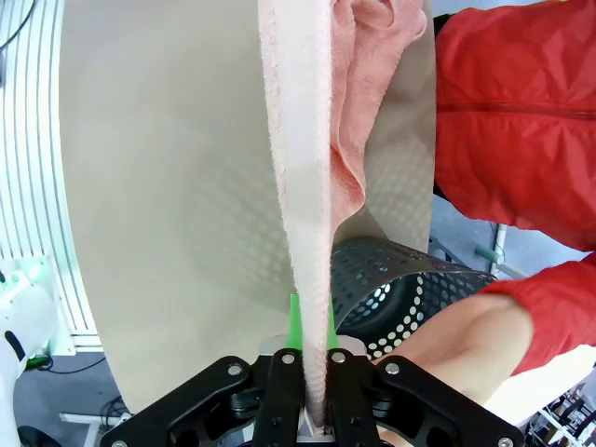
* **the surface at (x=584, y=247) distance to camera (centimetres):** 34
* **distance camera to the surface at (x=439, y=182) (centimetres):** 60
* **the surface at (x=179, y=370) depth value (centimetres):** 54
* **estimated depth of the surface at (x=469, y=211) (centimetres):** 58
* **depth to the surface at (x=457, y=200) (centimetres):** 59
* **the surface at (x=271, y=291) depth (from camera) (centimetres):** 54
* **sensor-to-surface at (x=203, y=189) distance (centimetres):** 47
